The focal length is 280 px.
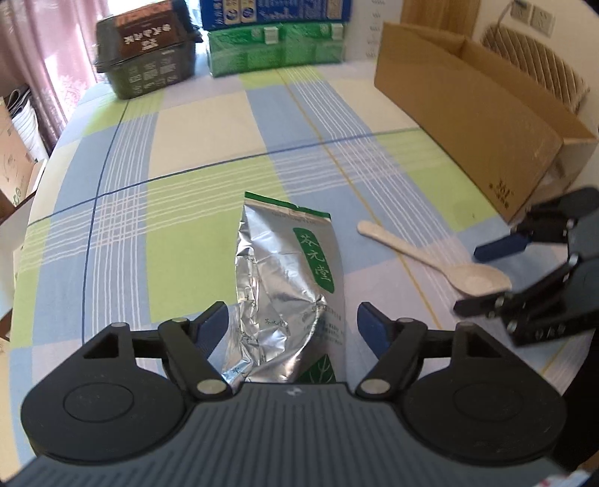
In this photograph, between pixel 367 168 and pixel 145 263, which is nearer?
pixel 145 263

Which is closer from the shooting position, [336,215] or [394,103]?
[336,215]

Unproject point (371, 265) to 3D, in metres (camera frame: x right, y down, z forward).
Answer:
(0.065, 0.021, 0.232)

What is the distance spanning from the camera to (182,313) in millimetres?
203

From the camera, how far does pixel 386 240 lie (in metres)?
0.245

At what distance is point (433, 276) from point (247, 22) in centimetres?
47.9

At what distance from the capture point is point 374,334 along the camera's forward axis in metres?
0.118

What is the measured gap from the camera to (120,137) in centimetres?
33.8

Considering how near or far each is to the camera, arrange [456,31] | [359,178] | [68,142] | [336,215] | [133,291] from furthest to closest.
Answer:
[456,31] → [68,142] → [359,178] → [336,215] → [133,291]

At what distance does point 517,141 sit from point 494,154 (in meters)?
0.040

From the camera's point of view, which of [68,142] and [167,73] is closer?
[68,142]

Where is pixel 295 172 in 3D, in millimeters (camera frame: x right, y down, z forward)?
(1, -74, 298)

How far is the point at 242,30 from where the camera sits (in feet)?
1.242

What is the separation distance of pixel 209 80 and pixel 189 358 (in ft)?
1.643

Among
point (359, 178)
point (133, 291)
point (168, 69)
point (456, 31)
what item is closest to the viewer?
point (133, 291)

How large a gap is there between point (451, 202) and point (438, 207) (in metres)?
0.024

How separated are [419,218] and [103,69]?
531 millimetres

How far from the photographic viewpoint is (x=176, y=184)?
284 mm

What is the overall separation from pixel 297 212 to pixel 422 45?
0.995 ft

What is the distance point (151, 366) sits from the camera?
0.173m

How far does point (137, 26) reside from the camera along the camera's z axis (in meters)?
0.299

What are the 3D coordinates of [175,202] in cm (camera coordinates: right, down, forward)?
(-12.3, -4.0, 27.0)

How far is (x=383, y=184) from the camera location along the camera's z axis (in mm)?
291
